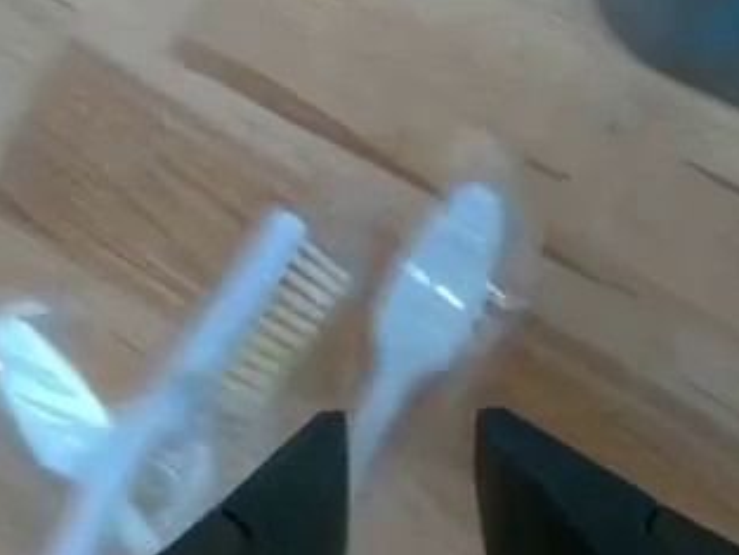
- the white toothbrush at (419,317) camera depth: 13.7 centimetres
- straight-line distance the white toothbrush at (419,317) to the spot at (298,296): 2.2 centimetres
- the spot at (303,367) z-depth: 13.9 centimetres
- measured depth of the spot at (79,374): 14.5 centimetres
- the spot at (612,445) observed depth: 13.1 centimetres
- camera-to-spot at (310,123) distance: 14.4 centimetres
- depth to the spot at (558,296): 13.5 centimetres
